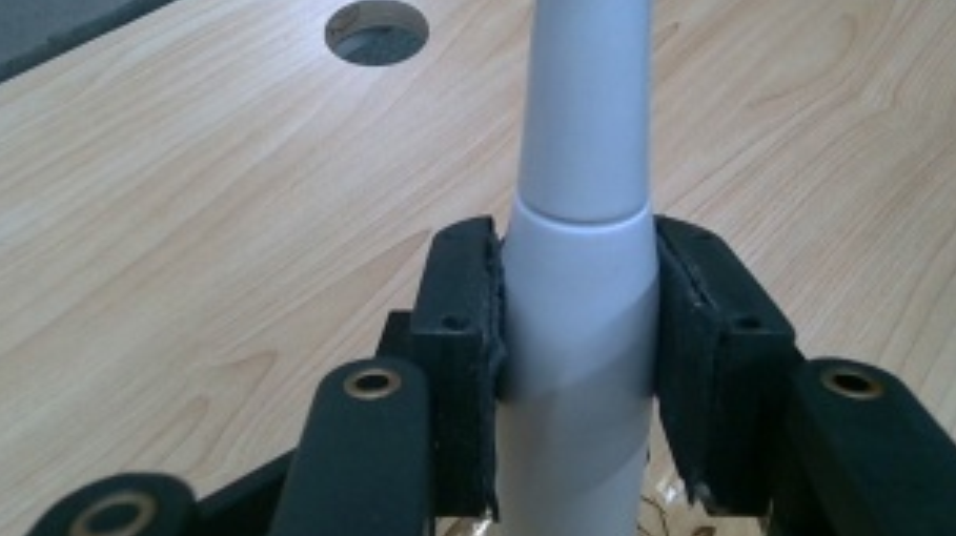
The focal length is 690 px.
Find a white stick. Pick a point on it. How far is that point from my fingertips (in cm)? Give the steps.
Where the fingertips would meet: pixel (560, 282), depth ≈ 11.4 cm
White stick: pixel (578, 253), depth ≈ 8.8 cm
Ahead = object depth − fingertip depth = 8.8 − 11.4 = -2.6 cm
Right of the fingertips ≈ 0.0 cm
Down from the fingertips ≈ -0.5 cm
Straight-line distance = √(ahead² + right² + down²) = √((-2.6)² + 0.0² + (-0.5)²) = 2.6 cm
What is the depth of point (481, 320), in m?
0.08
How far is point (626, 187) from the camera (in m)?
0.09
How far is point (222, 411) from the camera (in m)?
0.22
